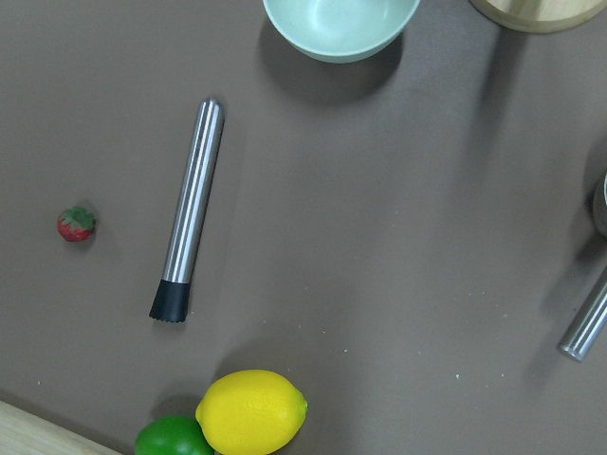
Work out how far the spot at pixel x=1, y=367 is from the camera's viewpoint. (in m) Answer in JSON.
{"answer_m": 0.430}
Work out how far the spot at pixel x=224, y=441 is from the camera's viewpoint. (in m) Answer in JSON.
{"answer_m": 0.340}
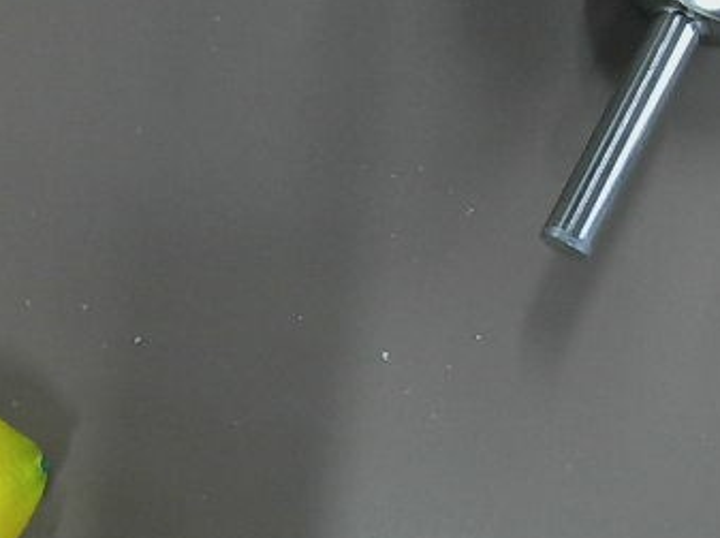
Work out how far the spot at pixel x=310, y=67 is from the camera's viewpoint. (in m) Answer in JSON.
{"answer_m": 0.395}
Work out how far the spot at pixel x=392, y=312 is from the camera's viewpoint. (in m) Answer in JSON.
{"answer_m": 0.389}
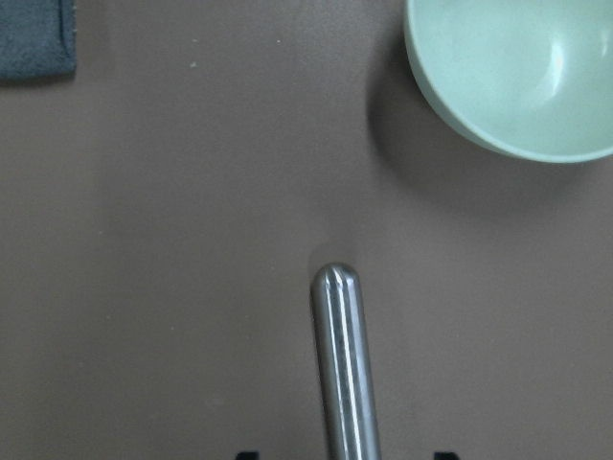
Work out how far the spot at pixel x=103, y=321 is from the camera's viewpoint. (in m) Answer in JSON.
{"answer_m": 0.250}
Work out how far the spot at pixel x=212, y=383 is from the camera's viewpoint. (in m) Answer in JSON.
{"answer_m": 0.251}
